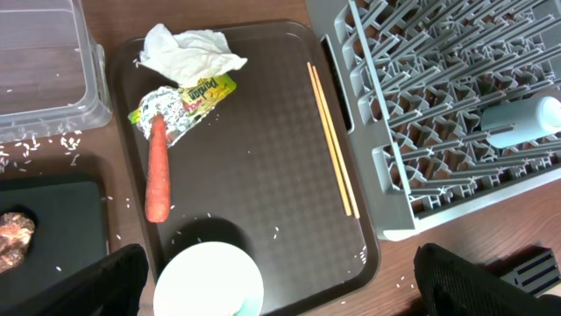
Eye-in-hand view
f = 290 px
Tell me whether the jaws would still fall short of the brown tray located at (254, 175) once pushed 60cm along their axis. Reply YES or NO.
NO
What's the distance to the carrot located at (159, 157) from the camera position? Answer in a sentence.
Along the camera's viewing axis, the carrot located at (159, 157) is 34.4cm out.
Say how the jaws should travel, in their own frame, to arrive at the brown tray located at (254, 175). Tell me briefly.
Move 3.9cm to the left, 12.2cm down and 27.3cm forward.
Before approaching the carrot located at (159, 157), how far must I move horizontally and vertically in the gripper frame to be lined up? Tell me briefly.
You'd move 15.0cm to the left and 7.9cm down.
